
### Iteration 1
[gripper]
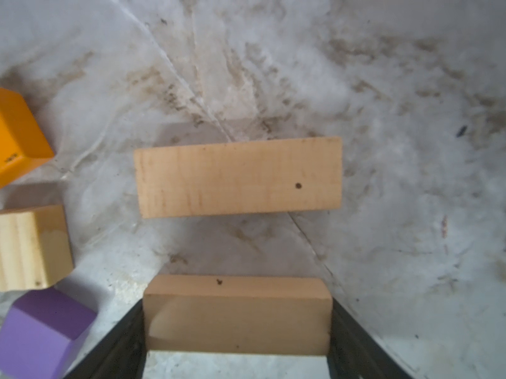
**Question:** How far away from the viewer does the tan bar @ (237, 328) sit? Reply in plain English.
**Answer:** I'd estimate 8.2 cm.

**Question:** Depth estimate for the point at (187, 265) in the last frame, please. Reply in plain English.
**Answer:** About 9.6 cm from the camera.

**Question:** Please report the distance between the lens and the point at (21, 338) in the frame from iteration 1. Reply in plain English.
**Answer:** It's roughly 8.1 cm from the lens.


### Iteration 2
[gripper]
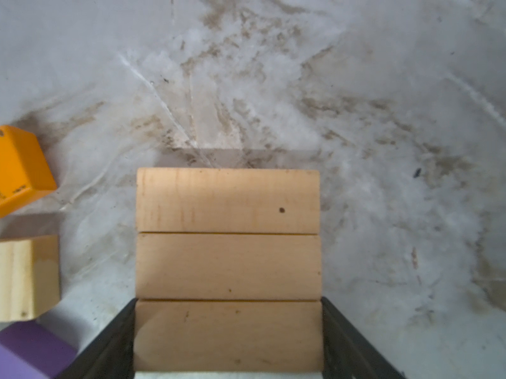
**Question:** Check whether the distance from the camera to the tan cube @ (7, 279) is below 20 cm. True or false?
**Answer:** True

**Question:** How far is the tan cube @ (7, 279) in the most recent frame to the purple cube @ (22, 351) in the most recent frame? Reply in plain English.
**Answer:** Looks like 2.8 cm.


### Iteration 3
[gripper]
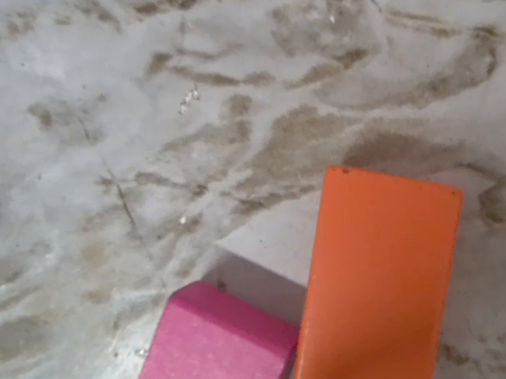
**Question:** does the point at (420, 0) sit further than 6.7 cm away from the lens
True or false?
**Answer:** True

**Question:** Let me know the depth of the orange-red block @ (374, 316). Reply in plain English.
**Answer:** About 10.5 cm.

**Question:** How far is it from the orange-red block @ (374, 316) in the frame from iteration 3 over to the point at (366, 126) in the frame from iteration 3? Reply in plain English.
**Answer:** Looks like 4.2 cm.

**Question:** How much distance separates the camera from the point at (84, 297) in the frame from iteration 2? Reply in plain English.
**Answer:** That's 9.1 cm.

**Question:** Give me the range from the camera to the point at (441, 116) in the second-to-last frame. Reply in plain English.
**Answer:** 11.4 cm, roughly.

